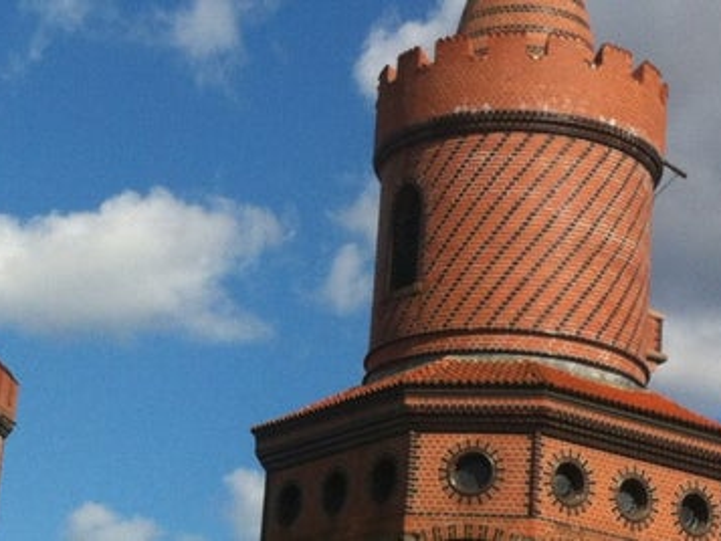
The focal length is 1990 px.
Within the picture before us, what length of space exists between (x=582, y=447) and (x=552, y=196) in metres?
3.47

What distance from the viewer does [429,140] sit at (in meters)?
25.1

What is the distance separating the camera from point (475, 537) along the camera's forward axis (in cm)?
2165

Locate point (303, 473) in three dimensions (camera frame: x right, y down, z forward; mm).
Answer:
(-677, 2430, 23855)

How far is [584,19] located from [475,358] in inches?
214

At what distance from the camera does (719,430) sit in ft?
75.6

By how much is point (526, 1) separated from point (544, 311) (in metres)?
4.63

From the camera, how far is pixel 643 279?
82.1 ft

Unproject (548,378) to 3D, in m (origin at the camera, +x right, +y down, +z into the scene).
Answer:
(2.08, 1.20, 22.24)

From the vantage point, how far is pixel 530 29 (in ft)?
84.1

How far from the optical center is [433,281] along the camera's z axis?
24.2 meters

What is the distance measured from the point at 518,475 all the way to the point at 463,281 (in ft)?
9.73

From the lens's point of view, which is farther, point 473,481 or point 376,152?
point 376,152

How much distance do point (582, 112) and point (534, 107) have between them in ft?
2.05

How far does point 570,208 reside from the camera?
24.2 metres

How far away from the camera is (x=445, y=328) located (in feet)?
78.2

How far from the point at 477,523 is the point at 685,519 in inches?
104

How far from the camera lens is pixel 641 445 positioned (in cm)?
2257

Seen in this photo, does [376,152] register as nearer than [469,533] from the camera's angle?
No

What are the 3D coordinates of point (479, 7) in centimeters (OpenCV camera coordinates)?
(157, -347, 2633)
